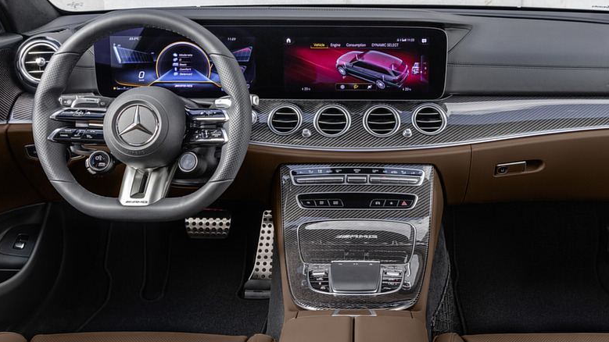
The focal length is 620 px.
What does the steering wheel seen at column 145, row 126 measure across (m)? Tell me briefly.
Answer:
Approximately 0.33 m.
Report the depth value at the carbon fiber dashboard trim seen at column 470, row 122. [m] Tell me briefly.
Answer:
Depth: 1.23 m.
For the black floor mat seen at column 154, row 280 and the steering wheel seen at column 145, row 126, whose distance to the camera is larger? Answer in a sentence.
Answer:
The farther one is the black floor mat.
